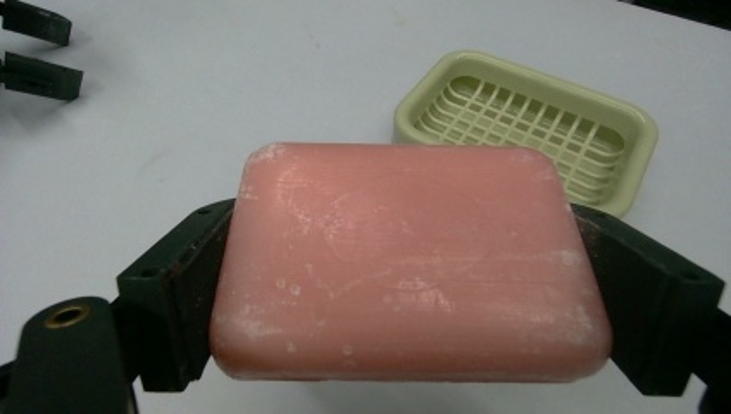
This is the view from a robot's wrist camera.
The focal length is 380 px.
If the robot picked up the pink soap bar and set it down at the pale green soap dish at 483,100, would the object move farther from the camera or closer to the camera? farther
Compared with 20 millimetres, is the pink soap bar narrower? no
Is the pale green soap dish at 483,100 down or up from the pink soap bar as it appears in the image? up
